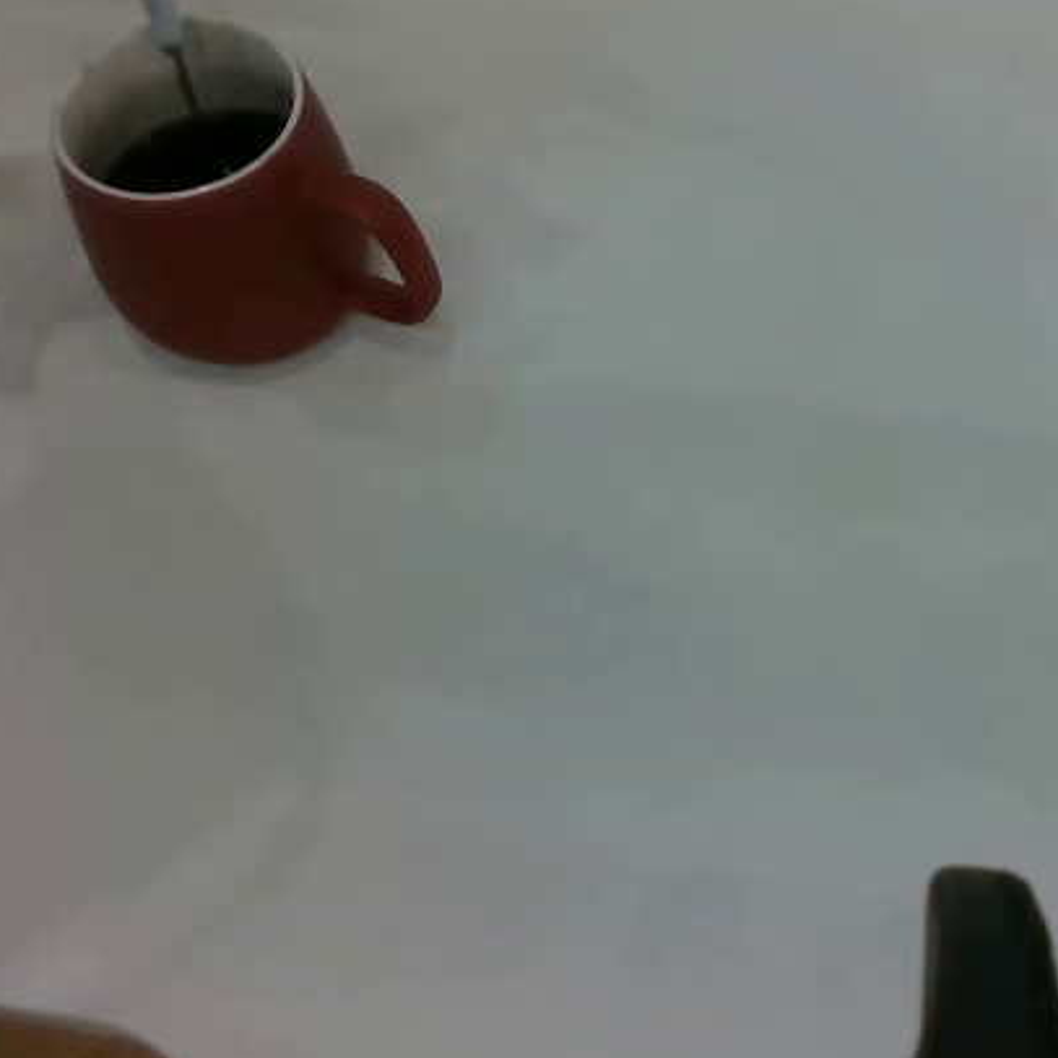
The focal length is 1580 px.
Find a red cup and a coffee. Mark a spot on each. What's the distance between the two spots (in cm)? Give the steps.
Red cup: at (240, 269), depth: about 52.0 cm
Coffee: at (188, 154), depth: about 55.1 cm
Gap across the image: about 5.2 cm
Depth gap = 55.1 - 52.0 = 3.1 cm
Total distance = sqrt(gap across the image^2 + depth gap^2) = sqrt(5.2^2 + 3.1^2) = 6.1 cm
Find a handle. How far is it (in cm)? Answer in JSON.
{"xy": [349, 198], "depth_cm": 52.0}
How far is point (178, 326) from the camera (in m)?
0.542
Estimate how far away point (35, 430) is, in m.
0.552
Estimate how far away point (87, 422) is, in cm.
55.4
